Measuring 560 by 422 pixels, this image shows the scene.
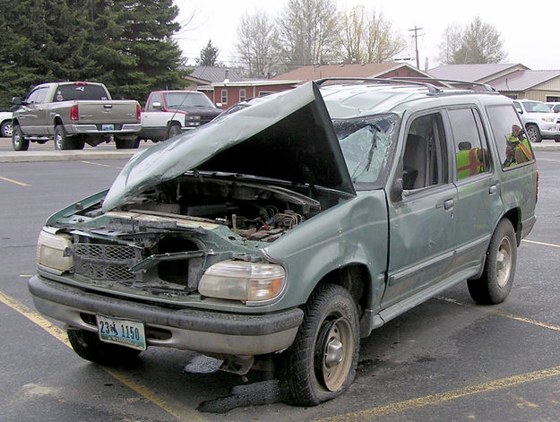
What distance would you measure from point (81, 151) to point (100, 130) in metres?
0.81

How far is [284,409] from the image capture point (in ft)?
12.9

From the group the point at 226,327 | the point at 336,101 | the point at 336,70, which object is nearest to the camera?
the point at 226,327

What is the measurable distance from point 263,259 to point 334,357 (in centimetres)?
87

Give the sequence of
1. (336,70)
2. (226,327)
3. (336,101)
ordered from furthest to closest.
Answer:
1. (336,70)
2. (336,101)
3. (226,327)

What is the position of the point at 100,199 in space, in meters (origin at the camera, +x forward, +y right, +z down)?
(4.77, -1.23, -0.08)

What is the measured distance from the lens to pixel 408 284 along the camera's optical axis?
4734mm

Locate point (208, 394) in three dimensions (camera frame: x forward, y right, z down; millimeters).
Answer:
(4191, -431, 1105)

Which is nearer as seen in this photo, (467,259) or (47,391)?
(47,391)

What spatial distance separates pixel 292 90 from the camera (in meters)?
4.04

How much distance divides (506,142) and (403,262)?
2.20 metres

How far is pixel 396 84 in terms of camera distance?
6.36m

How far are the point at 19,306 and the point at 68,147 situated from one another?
14712mm

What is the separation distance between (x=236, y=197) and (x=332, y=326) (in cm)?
113

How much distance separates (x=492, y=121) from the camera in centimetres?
607

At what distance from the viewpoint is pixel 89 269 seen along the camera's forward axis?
402 centimetres

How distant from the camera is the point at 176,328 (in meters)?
3.61

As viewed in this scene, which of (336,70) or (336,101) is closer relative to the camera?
(336,101)

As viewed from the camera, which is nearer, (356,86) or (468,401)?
(468,401)

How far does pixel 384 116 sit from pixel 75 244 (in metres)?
2.29

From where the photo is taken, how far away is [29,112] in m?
20.8

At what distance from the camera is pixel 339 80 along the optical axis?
20.4 feet

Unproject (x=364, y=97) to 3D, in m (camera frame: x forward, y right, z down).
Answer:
(5.36, 0.65, -0.87)
